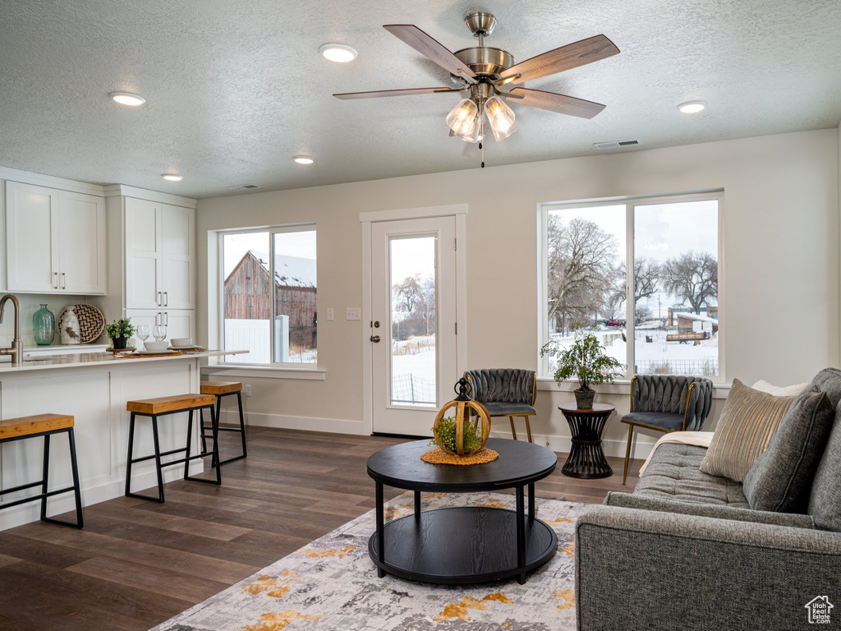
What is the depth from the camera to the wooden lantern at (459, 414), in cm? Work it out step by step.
Edges: (461, 377), (461, 456)
Real span across the line of sight ≈ 36.8 cm
Span in pixels = 456 - 377 = 79 px
Focal length ≈ 600 px
Distance from the camera = focal length · real span / span in pixels = 600 · 36.8 / 79 = 279.5 cm
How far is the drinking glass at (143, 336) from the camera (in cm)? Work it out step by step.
Edges: (143, 324), (143, 349)
Real span across the line of sight ≈ 17.4 cm
Span in pixels = 349 - 324 = 25 px
Distance from the camera = focal length · real span / span in pixels = 600 · 17.4 / 25 = 417.6 cm
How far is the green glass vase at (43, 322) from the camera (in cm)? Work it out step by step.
Edges: (44, 303), (43, 346)
Real span across the line of sight ≈ 39.6 cm
Span in pixels = √((44 - 43)² + (346 - 303)²) = 43 px
Distance from the camera = focal length · real span / span in pixels = 600 · 39.6 / 43 = 552.6 cm
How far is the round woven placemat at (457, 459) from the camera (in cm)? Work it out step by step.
Edges: (420, 455), (498, 457)
Real span across the line of sight ≈ 35.5 cm
Span in pixels = √((498 - 420)² + (457 - 455)²) = 78 px
Distance from the camera = focal length · real span / span in pixels = 600 · 35.5 / 78 = 273.1 cm
